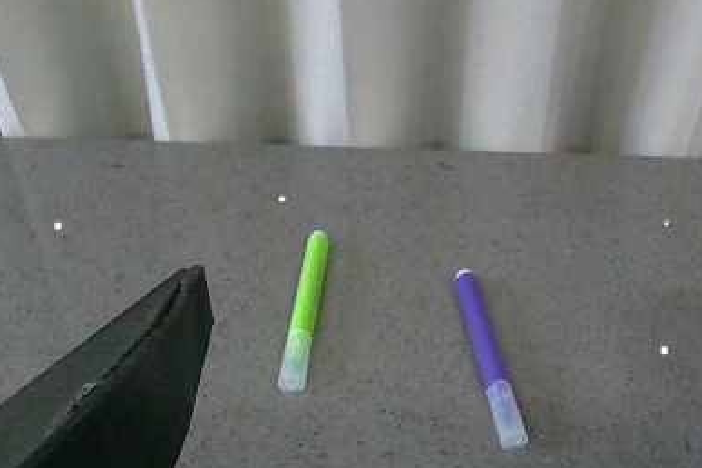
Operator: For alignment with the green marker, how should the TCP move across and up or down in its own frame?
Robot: Just 9 cm to the left and 26 cm down.
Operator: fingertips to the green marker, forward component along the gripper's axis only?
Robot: 28 cm.
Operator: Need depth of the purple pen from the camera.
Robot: Estimated at 44 cm.
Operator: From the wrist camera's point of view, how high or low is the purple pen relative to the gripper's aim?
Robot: About 27 cm down.
